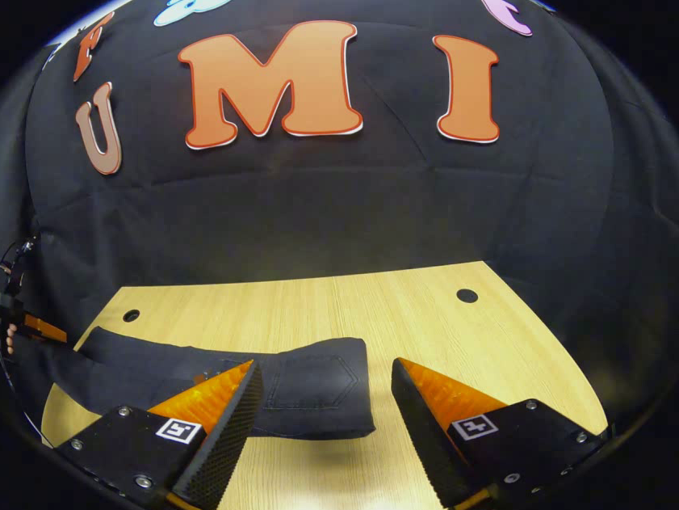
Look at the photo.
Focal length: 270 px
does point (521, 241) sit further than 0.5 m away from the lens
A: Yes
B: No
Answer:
A
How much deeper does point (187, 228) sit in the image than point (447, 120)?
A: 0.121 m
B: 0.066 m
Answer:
A
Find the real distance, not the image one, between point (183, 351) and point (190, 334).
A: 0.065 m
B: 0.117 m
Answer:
A
